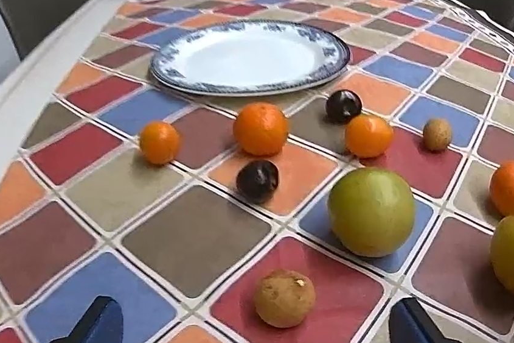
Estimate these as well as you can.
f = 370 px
- Tell me whether the plum has to head closer to the camera or farther from the camera to reach the longan.
= closer
- In the photo, compared with the longan, is the plum down or up?
= up
- Based on the photo, is the longan too wide to grip with fingers that open to 4.2 cm? Return a boolean.
= false
